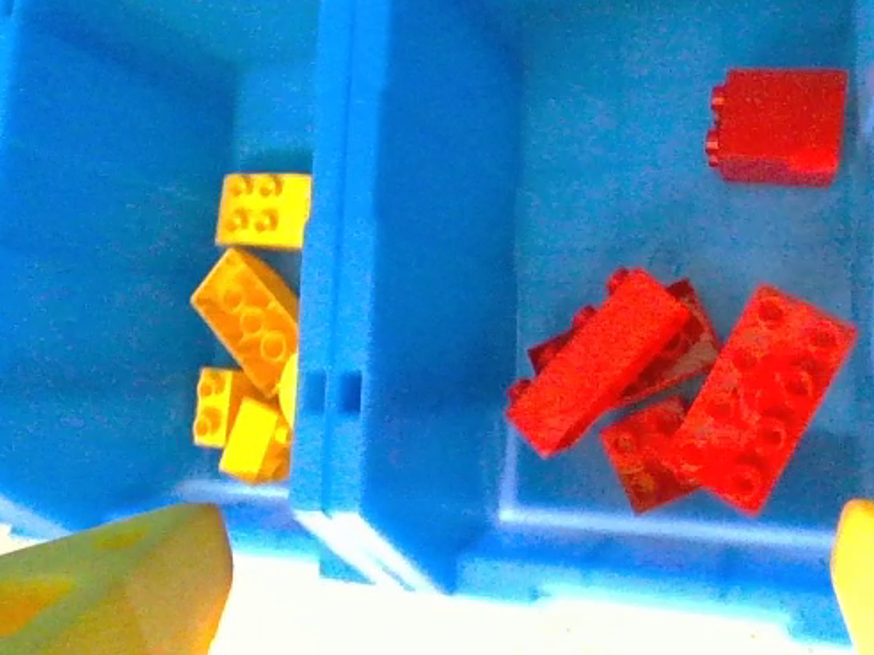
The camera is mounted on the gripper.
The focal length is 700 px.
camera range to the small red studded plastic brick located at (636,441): 24cm
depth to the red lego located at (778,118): 23cm
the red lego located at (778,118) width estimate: 4cm
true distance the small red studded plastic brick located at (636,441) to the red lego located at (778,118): 12cm
